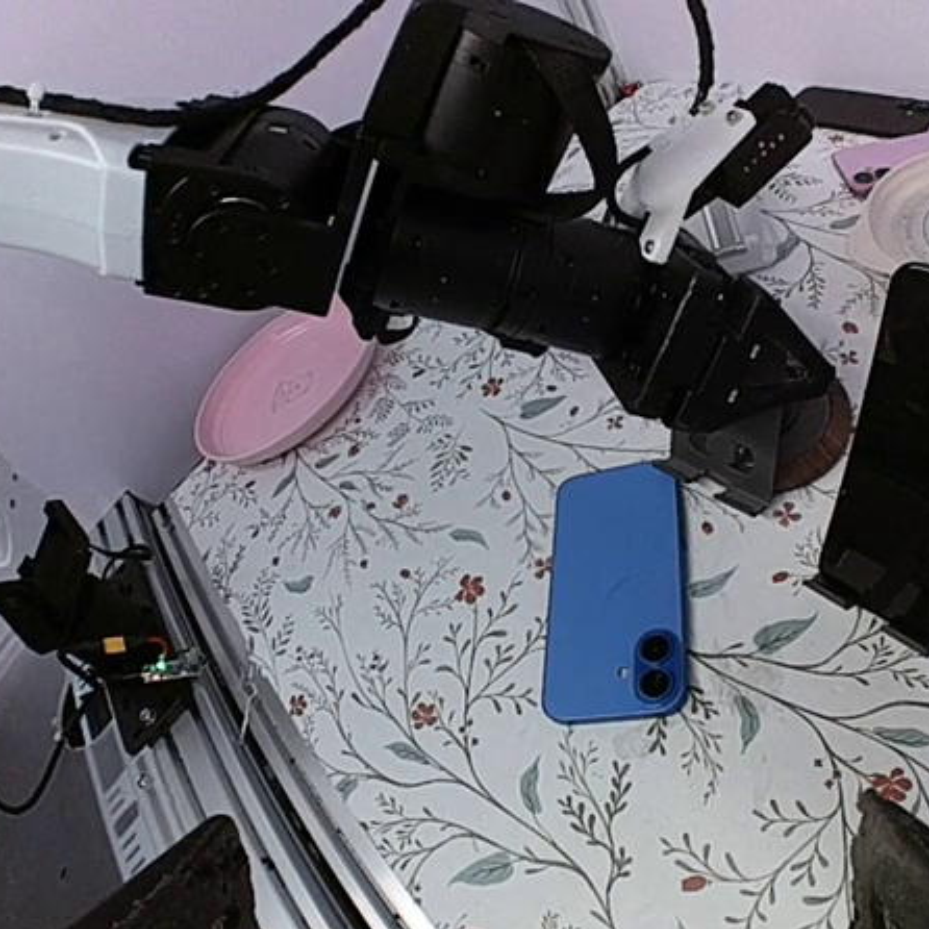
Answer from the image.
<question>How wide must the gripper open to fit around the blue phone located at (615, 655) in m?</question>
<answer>about 0.070 metres</answer>
